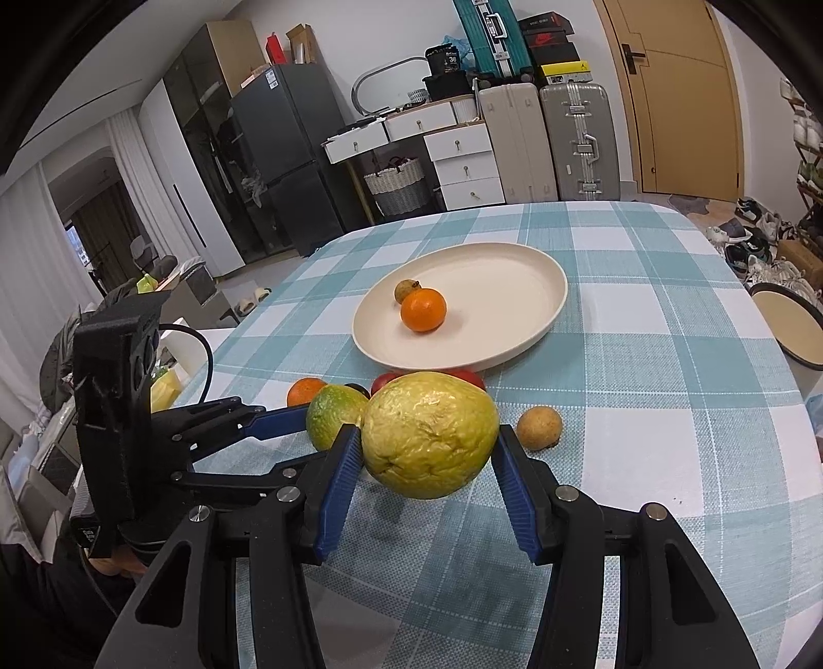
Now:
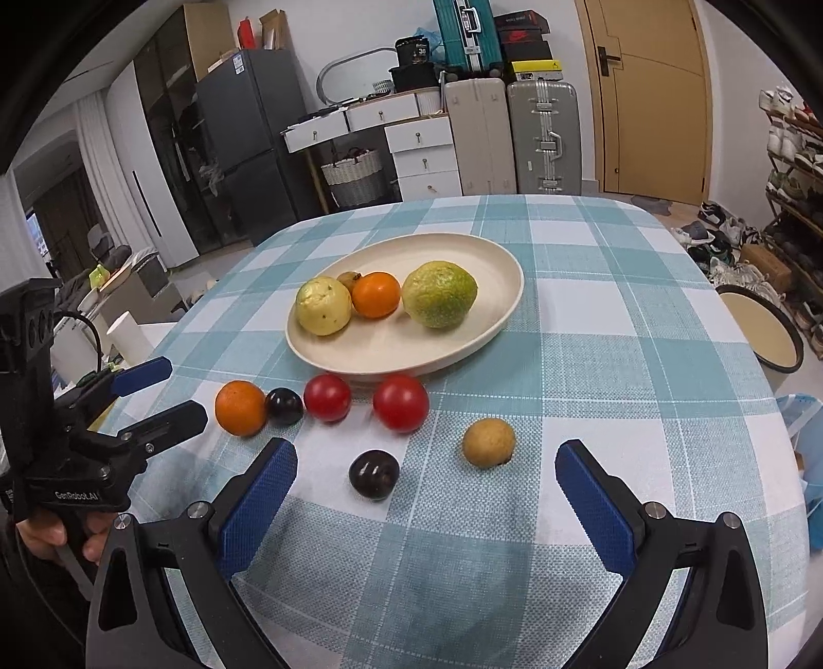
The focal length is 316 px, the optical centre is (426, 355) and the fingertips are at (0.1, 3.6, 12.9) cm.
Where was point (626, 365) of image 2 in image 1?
[660, 360]
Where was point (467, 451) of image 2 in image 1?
[520, 434]
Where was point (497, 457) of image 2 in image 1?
[546, 440]
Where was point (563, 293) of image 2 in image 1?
[604, 296]
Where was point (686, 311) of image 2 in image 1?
[717, 310]
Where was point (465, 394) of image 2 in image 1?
[517, 388]
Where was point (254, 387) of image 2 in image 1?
[325, 383]
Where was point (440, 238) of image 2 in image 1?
[489, 247]
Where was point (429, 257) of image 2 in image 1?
[481, 265]
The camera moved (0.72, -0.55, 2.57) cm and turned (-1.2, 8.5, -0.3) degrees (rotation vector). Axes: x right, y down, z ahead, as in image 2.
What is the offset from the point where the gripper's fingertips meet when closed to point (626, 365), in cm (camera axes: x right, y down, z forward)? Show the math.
Same point in image 1: (660, 360)
Lens distortion: too large to triangulate
Depth by eye ≈ 17.9 cm
Right of the camera ≈ 13.3 cm
Down from the camera ≈ 0.6 cm
Offset = (right, down, depth) − fingertips = (13.3, 0.6, 17.9) − (0.1, 3.6, 12.9) = (13.2, -3.0, 5.0) cm
Is that point where the fingertips would close? no
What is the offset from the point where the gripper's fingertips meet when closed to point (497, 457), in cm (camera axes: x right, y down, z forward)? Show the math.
Same point in image 1: (546, 440)
Lens distortion: small
Corrected for the turn = (546, 440) rotated by (1.2, -8.5, 0.3) degrees = (494, 430)
Disparity in y = 430 − 457 = -27 px
Pixels from centre = 430 − 355 = 75 px
Depth = (focal length × move down − pixels from centre × move ahead) / disparity = (316 × (-0.55) − 75 × 2.57) / (-27) = (-173.8 − 192.75) / (-27) = -366.55 / (-27) = 13.6 cm
Right of the camera ≈ 3.2 cm
Down from the camera ≈ 4.6 cm
Offset = (right, down, depth) − fingertips = (3.2, 4.6, 13.6) − (0.1, 3.6, 12.9) = (3.1, 1.0, 0.7) cm
Is that point where the fingertips would close? maybe
